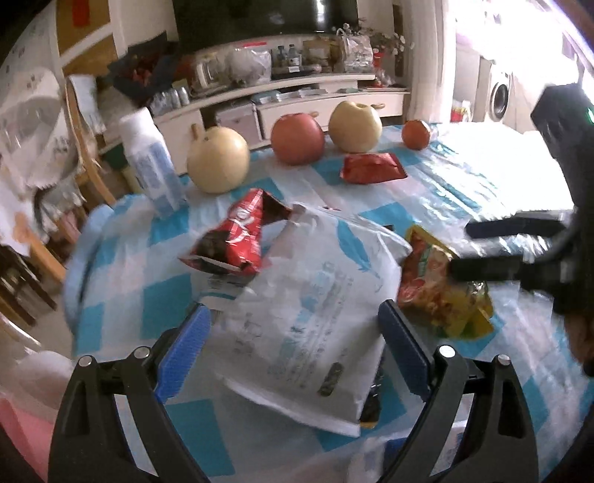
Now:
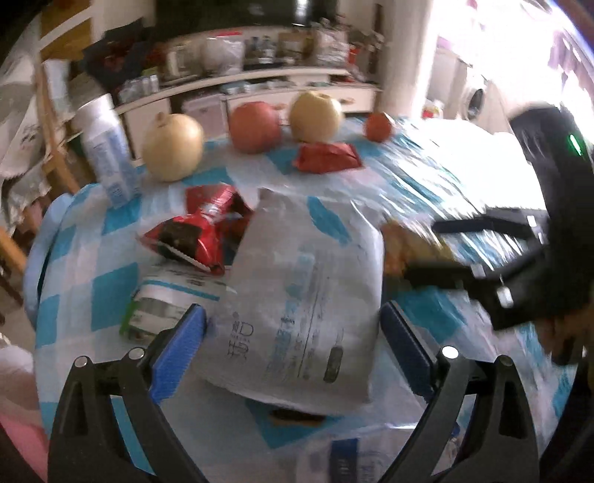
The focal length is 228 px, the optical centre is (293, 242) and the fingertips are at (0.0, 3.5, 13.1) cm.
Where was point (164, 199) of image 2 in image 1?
[213, 211]
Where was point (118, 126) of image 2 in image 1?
[161, 140]
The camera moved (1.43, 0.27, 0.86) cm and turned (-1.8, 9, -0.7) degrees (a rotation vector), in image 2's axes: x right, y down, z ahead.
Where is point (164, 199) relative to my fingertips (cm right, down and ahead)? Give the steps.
In image 1: (213, 211)
Lens distortion: too large to triangulate
Depth: about 22.1 cm
Right of the camera: about -14.3 cm
Down from the camera: about -4.7 cm
From the fingertips = (right, down, depth) - fingertips = (-14.3, -4.7, 22.1) - (0.0, 3.5, 13.1) = (-14.3, -8.2, 9.0) cm
Between the fingers? no
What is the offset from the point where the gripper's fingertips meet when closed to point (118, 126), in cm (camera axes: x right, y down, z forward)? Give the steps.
In image 1: (161, 140)
Lens distortion: too large to triangulate
Depth: about 16.5 cm
Right of the camera: about -18.6 cm
Down from the camera: about -12.3 cm
From the fingertips = (right, down, depth) - fingertips = (-18.6, -12.3, 16.5) - (0.0, 3.5, 13.1) = (-18.6, -15.8, 3.4) cm
Between the fingers? no
